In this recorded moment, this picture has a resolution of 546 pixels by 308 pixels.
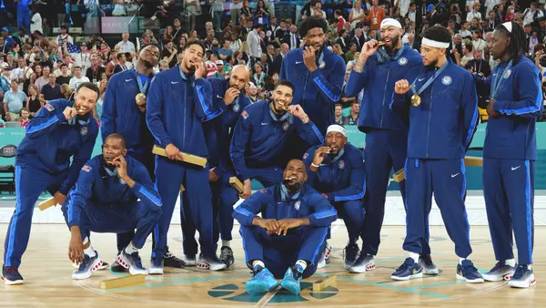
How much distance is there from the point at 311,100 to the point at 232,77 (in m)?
0.80

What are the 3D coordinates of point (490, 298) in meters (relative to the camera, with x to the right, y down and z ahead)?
(1.65, 1.10, 6.38)

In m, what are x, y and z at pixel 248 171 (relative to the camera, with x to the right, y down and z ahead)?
(-0.23, 0.17, 7.99)

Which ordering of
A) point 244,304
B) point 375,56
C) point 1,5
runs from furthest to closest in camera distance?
1. point 1,5
2. point 375,56
3. point 244,304

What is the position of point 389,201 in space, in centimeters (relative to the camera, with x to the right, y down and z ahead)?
(169, 69, 1216)

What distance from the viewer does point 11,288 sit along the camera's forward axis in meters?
6.92

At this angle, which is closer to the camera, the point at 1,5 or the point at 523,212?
the point at 523,212

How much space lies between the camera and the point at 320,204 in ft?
23.1

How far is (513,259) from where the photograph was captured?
716cm

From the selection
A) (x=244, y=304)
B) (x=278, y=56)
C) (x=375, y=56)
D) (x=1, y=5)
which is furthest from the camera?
(x=1, y=5)

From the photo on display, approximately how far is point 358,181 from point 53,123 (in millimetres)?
2764

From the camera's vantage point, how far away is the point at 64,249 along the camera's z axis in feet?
30.4

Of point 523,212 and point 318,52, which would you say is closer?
point 523,212

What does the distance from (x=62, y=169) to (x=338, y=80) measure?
107 inches

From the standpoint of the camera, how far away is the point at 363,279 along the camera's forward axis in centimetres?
730

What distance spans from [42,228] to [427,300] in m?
6.31

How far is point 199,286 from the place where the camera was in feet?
22.9

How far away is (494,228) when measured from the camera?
7.04 m

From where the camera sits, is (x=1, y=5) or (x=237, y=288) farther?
(x=1, y=5)

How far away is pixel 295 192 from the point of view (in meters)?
7.13

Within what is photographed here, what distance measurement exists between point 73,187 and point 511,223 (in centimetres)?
379

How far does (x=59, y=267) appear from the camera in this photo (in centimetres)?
804

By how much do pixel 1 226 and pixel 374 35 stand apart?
34.8ft
